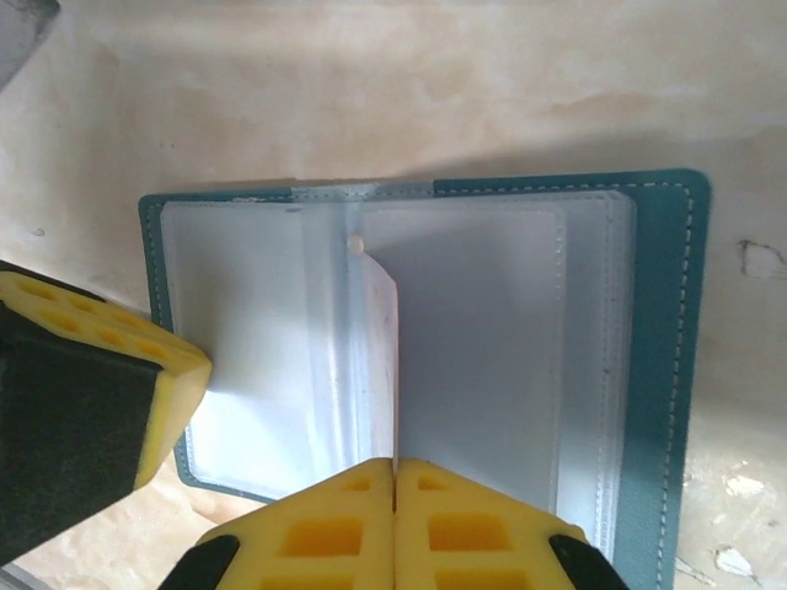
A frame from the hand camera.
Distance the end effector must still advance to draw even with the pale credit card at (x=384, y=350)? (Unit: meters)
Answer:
Roughly 0.047 m ahead of the tips.
